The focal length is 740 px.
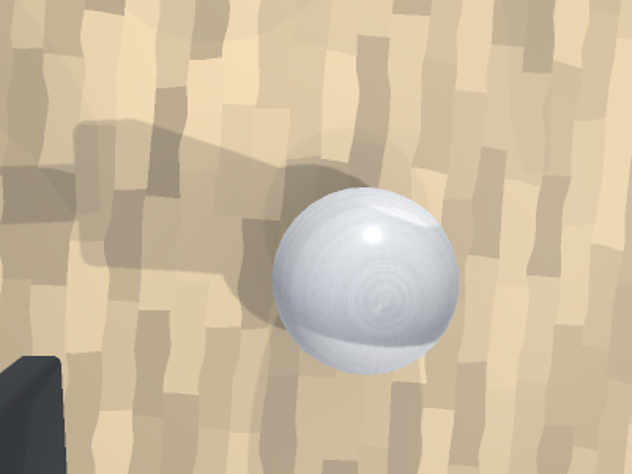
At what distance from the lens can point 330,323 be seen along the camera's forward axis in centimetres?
15.6

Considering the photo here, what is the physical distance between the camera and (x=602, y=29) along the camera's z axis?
7.64 inches

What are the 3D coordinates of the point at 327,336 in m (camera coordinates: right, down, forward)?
(0.002, 0.021, 0.157)

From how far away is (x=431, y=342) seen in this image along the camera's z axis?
16.3 centimetres

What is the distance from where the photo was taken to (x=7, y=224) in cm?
18.2

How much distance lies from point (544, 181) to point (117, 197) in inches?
4.39

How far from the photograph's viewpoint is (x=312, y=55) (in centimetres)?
18.5

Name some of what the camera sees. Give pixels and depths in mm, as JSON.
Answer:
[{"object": "ball", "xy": [366, 281], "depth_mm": 152}]

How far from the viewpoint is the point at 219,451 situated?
0.198 meters

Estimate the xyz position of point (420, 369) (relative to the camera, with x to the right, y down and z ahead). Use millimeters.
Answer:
(28, 35, 201)

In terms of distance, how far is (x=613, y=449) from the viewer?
0.212 metres

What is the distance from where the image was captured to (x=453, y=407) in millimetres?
204
